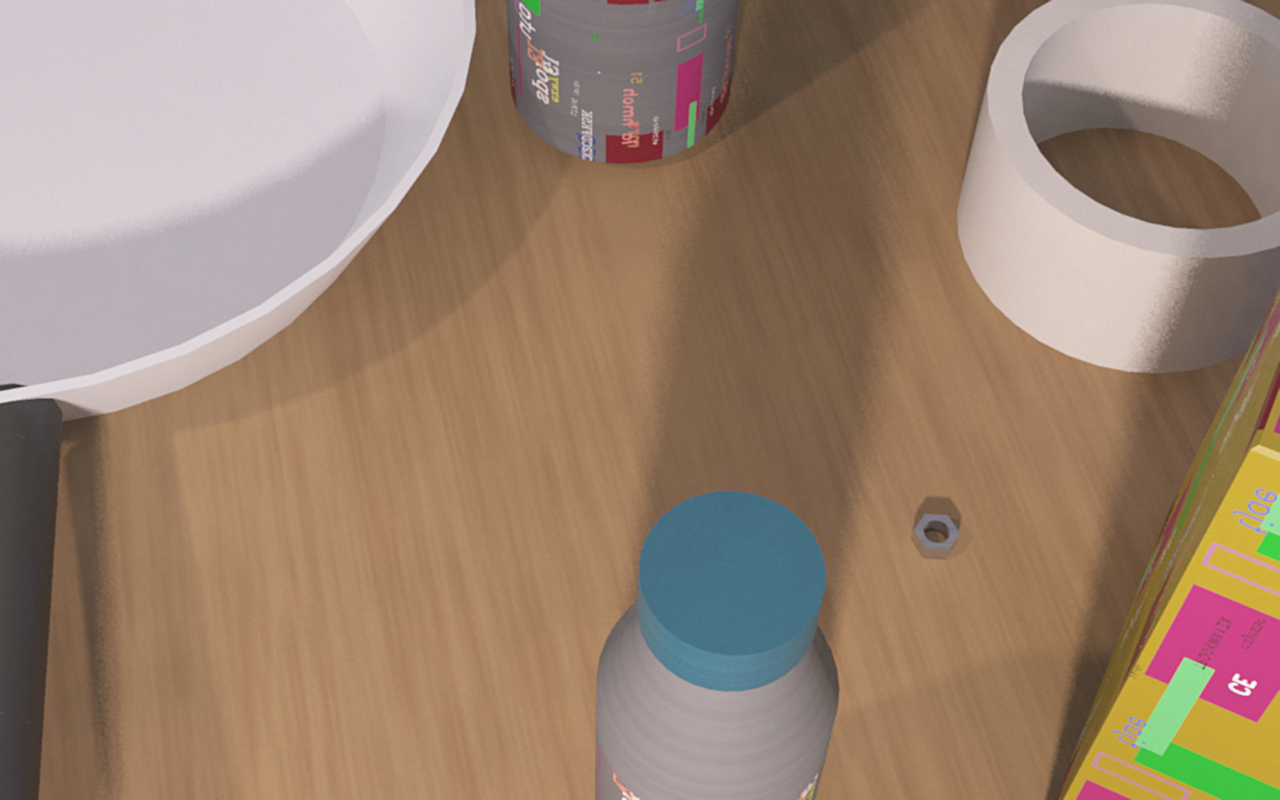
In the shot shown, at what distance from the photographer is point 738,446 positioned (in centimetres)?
47.8

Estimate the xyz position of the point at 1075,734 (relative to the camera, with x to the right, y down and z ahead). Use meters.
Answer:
(0.099, 0.076, 0.437)

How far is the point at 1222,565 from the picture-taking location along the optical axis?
12.08 inches

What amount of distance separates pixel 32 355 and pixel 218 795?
0.131 metres

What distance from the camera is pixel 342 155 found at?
52.3cm

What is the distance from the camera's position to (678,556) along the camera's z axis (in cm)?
30.7

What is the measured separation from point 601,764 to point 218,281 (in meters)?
0.204

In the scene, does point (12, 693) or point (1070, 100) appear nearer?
point (12, 693)

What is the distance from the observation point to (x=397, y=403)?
1.585ft

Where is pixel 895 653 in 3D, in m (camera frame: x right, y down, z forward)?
(0.060, 0.059, 0.447)

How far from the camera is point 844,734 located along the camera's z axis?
1.428 feet

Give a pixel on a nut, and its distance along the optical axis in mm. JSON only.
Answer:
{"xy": [937, 526], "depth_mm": 464}

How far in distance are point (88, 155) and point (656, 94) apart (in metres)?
0.157

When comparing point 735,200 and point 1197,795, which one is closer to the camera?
point 1197,795

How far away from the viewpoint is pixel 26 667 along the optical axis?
0.381 m

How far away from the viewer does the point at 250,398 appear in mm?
483

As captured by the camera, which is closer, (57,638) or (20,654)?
(20,654)

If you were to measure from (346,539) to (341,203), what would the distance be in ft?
0.334
